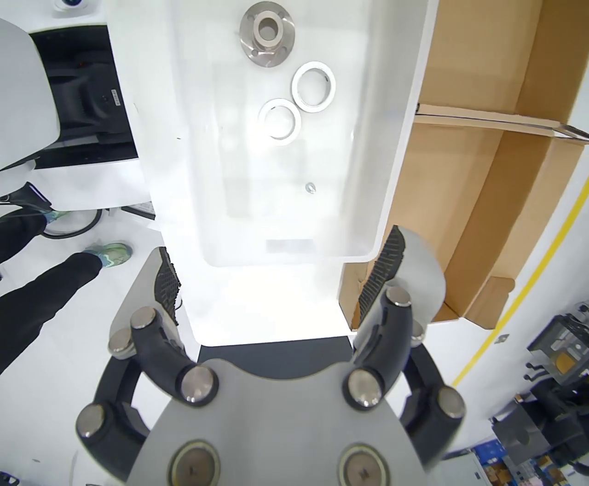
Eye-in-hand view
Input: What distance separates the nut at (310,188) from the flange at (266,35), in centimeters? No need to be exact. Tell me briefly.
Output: Around 17 cm, point to point.
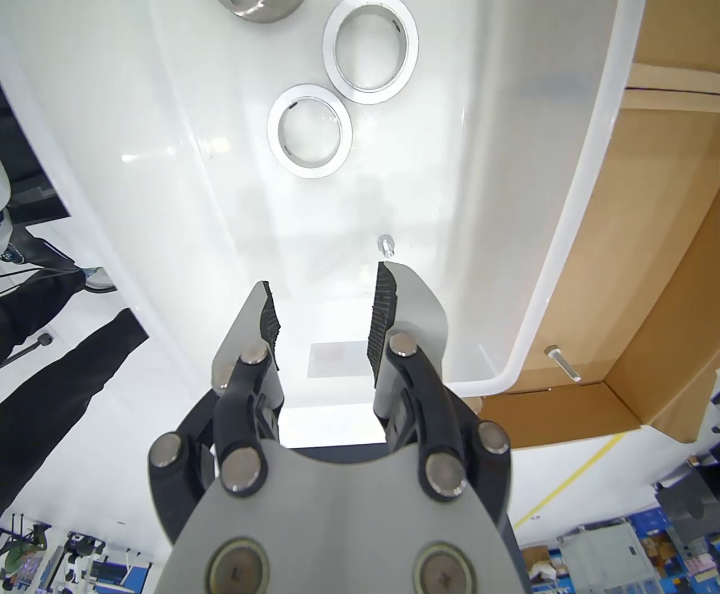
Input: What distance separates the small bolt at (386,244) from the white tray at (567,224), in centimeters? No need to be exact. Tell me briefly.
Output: Around 12 cm, point to point.
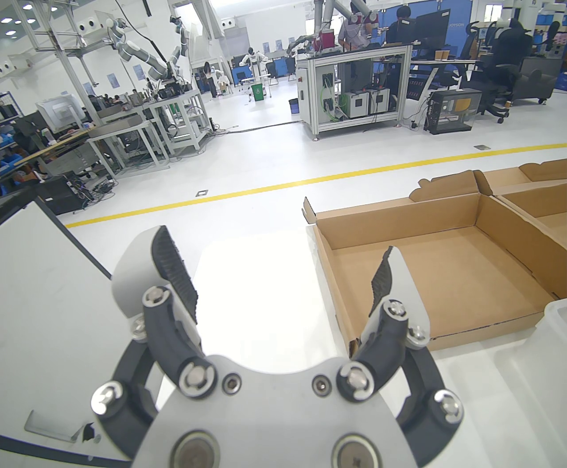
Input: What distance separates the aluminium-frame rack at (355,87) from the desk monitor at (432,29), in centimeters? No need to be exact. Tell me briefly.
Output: Around 101 cm, point to point.
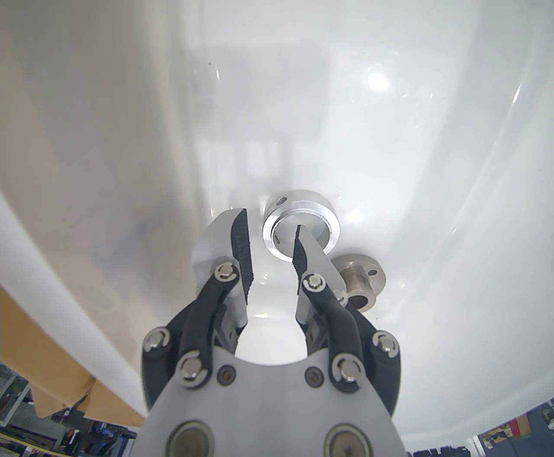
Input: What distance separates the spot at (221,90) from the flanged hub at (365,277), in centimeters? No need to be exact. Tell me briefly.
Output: Around 15 cm, point to point.
